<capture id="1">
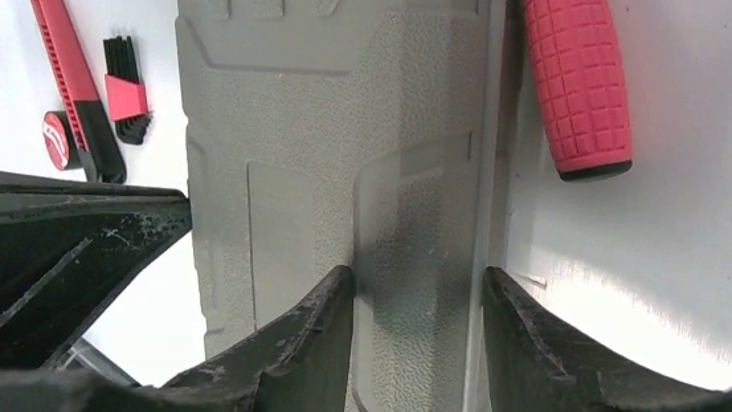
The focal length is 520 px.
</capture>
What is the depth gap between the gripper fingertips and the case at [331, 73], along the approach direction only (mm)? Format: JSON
{"answer_mm": 36}
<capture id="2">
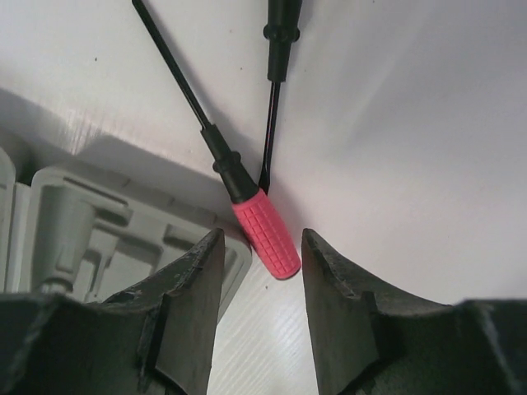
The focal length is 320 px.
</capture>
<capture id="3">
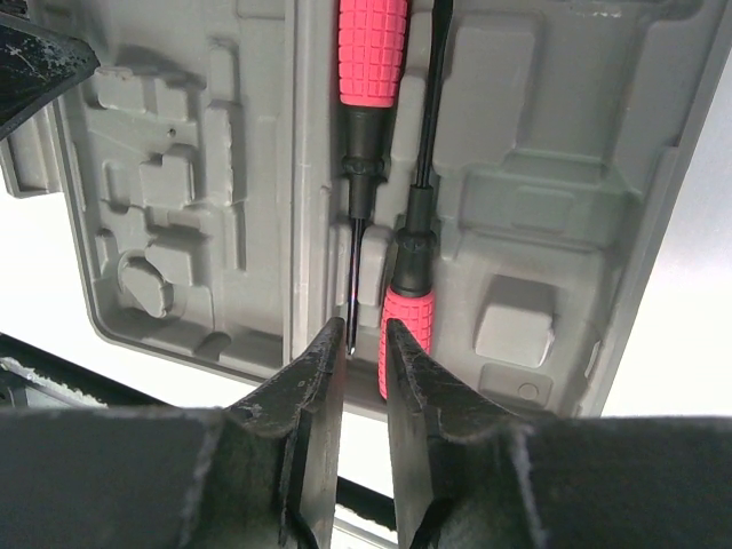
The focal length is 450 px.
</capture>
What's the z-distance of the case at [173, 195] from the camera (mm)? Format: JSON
{"answer_mm": 203}
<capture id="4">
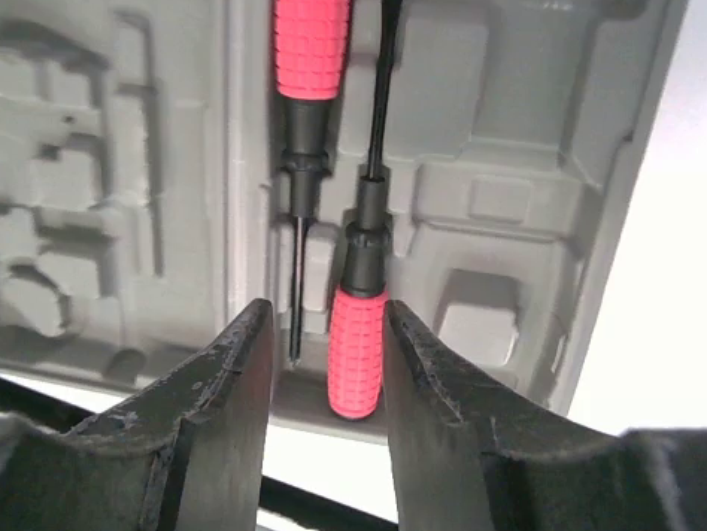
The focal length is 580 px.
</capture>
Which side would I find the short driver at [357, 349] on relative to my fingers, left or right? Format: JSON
{"answer": "right"}
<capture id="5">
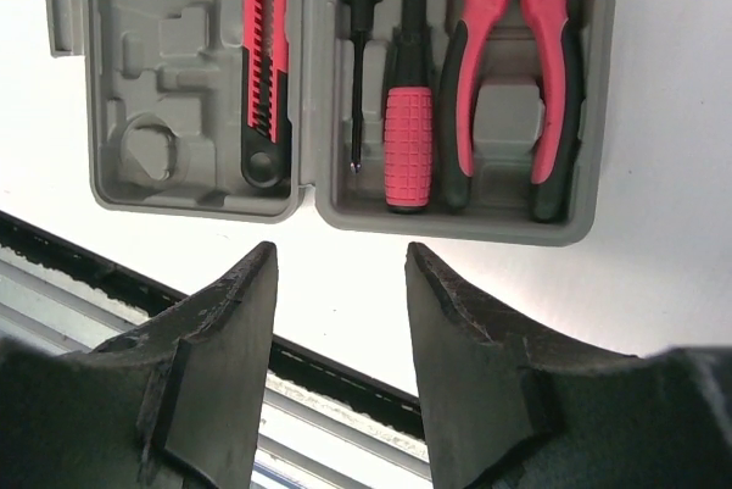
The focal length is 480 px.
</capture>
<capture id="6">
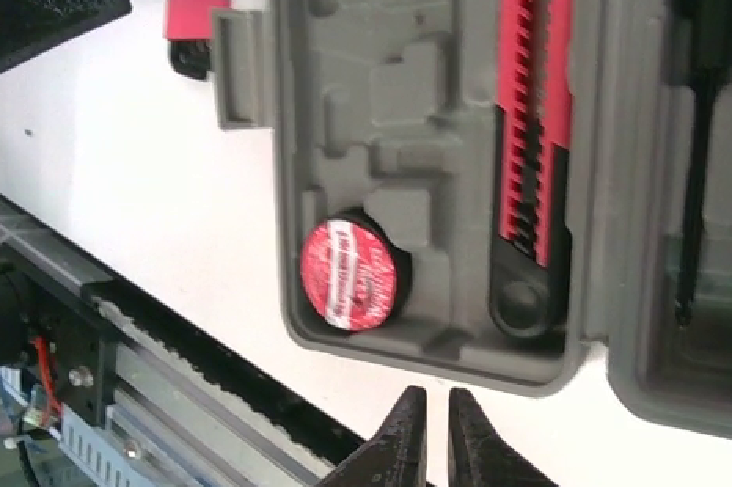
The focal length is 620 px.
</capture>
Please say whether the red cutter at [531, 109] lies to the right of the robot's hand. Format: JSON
{"answer": true}
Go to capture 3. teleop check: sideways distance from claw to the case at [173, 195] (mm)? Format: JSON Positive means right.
{"right_mm": -87}
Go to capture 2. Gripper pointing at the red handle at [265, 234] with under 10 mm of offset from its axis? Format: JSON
{"answer": false}
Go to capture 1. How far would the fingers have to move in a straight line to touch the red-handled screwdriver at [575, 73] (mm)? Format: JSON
{"answer_mm": 69}
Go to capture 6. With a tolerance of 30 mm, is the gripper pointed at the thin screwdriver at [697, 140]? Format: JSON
{"answer": false}
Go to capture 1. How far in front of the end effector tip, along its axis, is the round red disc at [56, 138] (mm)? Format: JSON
{"answer_mm": 193}
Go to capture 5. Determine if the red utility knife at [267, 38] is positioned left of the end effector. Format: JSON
{"answer": true}
